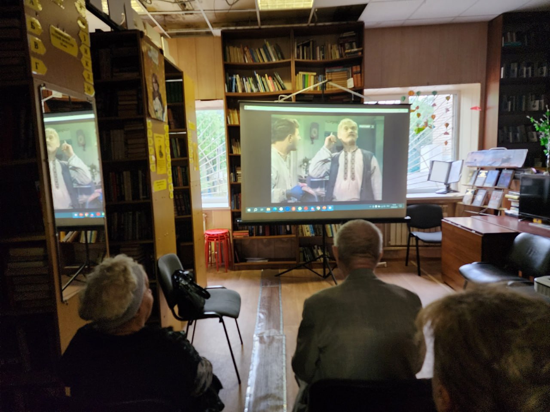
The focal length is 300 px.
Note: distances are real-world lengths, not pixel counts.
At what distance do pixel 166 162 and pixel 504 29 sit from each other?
439 centimetres

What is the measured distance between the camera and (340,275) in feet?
12.6

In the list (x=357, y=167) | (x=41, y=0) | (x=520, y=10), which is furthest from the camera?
(x=520, y=10)

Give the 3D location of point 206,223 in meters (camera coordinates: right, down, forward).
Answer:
(-1.02, 0.26, 4.48)

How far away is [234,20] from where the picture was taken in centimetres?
398

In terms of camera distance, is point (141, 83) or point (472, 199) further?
point (472, 199)

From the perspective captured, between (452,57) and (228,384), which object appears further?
(452,57)

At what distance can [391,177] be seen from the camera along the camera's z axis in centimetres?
297

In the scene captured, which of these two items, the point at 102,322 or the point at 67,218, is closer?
the point at 102,322

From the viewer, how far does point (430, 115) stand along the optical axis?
4469 mm

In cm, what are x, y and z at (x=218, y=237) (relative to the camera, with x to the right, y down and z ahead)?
(-74, 42, 402)

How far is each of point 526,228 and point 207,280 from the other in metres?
3.43

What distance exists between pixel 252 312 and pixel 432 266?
2599 millimetres

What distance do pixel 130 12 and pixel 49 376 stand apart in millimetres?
2465

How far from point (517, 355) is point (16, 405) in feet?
7.02

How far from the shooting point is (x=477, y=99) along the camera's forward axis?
4109mm

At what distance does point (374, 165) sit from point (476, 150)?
2.20m

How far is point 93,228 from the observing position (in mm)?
1839

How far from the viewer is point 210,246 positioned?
429 centimetres

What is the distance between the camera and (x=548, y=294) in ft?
5.77

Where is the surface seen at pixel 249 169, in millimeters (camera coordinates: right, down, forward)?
(-237, -343, 2875)

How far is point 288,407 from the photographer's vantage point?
5.86ft

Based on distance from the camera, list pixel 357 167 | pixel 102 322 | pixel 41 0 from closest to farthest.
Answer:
pixel 102 322 → pixel 41 0 → pixel 357 167
